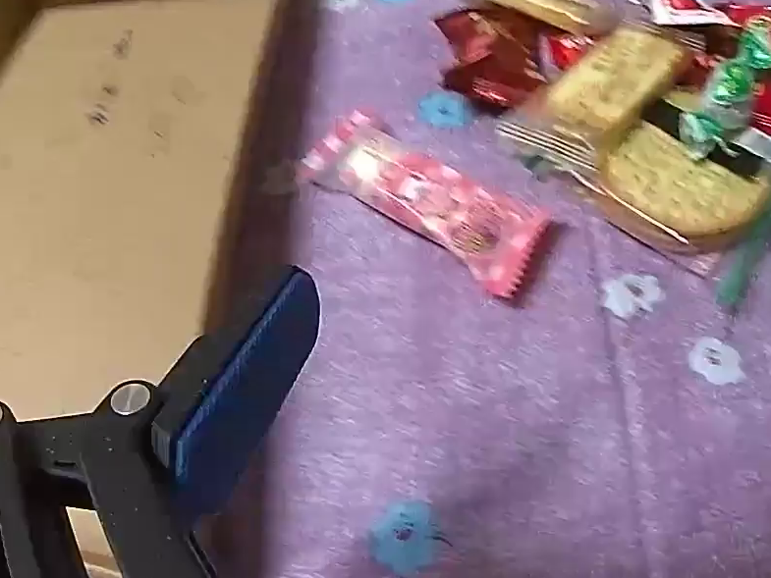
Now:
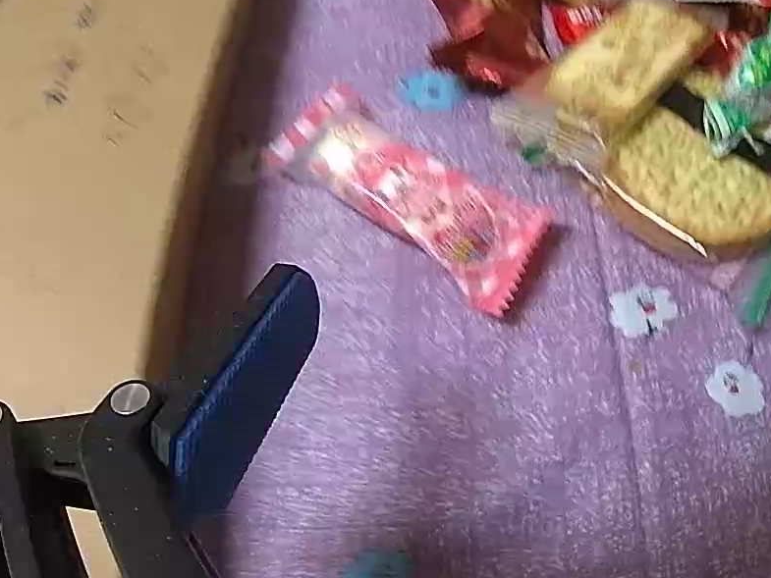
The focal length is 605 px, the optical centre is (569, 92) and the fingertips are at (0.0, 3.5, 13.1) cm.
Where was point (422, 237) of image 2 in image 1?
[440, 232]
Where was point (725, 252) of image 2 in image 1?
[703, 243]
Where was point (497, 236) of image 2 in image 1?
[504, 231]
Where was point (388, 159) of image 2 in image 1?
[409, 167]
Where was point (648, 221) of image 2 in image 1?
[635, 217]
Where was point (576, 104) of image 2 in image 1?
[569, 118]
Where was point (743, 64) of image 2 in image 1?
[717, 80]
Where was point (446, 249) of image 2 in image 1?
[460, 242]
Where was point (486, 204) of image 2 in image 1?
[494, 204]
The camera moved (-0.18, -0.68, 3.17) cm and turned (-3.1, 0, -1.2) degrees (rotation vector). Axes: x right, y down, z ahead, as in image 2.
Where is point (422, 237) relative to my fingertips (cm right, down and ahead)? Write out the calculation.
Same point in image 1: (440, 232)
Lens distortion: small
Without the rotation = (440, 232) rotated by (3.1, 0, 1.2) degrees = (439, 195)
Shift in y = 195 - 237 = -42 px
Pixels from centre = 195 - 92 = 103 px
Depth = (focal length * move down - pixels from centre * move ahead) / shift = (605 * (-0.68) - 103 * 3.17) / (-42) = (-411.4 - 326.51) / (-42) = -737.91 / (-42) = 17.6 cm
Right of the camera ~ -4.4 cm
Down from the camera ~ 4.4 cm
Offset = (right, down, depth) - fingertips = (-4.4, 4.4, 17.6) - (0.0, 3.5, 13.1) = (-4.4, 0.9, 4.5) cm
Between the fingers? no
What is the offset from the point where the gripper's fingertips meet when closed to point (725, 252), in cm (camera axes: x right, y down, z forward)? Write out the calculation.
Same point in image 1: (703, 243)
Lens distortion: small
Without the rotation = (703, 243) rotated by (3.1, 0, 1.2) degrees = (699, 211)
Shift in y = 211 - 252 = -41 px
Pixels from centre = 211 - 92 = 119 px
Depth = (focal length * move down - pixels from centre * move ahead) / shift = (605 * (-0.68) - 119 * 3.17) / (-41) = (-411.4 - 377.23) / (-41) = -788.63 / (-41) = 19.2 cm
Right of the camera ~ 5.2 cm
Down from the camera ~ 5.3 cm
Offset = (right, down, depth) - fingertips = (5.2, 5.3, 19.2) - (0.0, 3.5, 13.1) = (5.2, 1.8, 6.1) cm
Between the fingers? no
